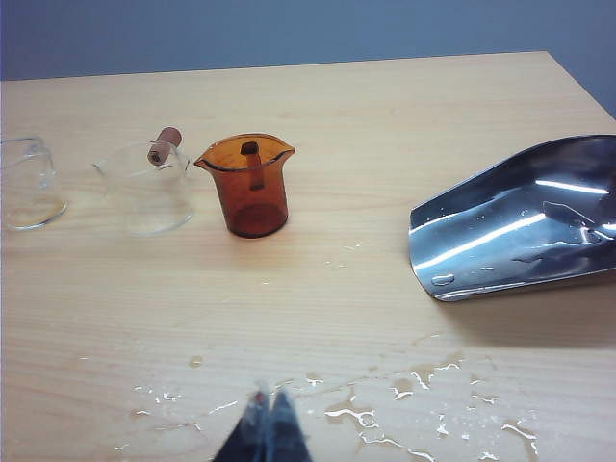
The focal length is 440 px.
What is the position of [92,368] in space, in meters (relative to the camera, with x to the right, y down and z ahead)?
(-0.125, 0.078, 0.249)

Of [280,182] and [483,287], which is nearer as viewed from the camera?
[483,287]

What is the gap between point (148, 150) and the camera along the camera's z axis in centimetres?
37.6

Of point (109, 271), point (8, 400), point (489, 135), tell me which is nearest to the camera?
point (8, 400)

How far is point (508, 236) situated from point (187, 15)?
58.0cm

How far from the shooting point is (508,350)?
0.235 meters

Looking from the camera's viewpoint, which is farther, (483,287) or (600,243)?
(600,243)

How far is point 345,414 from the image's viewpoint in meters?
0.214

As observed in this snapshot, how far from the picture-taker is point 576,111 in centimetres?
46.0

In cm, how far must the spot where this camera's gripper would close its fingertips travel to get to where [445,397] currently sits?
14.9

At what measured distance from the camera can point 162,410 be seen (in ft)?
0.734

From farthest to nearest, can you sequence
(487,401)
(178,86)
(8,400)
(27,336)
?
(178,86), (27,336), (8,400), (487,401)

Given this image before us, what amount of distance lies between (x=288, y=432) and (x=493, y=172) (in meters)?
0.275

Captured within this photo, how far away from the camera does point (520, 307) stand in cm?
25.8

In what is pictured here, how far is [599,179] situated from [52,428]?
36.0cm

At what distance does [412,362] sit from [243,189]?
0.159 meters

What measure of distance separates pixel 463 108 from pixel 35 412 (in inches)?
18.46

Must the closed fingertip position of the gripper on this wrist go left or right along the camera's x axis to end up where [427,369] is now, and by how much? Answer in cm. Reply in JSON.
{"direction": "right", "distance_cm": 6.9}

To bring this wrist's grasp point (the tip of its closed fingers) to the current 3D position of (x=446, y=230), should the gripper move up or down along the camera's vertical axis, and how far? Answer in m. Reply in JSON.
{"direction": "up", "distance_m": 0.037}

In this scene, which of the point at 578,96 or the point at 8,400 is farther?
the point at 578,96

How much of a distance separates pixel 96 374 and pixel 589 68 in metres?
0.708

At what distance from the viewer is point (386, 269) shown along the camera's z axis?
0.963 feet

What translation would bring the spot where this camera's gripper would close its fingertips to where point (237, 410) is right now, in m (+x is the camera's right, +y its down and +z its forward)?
(-0.029, 0.054, 0.125)

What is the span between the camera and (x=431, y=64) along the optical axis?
2.024 ft

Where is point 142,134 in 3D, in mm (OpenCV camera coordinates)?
(-199, -111, 512)

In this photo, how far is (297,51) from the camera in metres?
0.662

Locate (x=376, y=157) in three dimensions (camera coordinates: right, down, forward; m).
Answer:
(0.061, -0.069, 0.418)
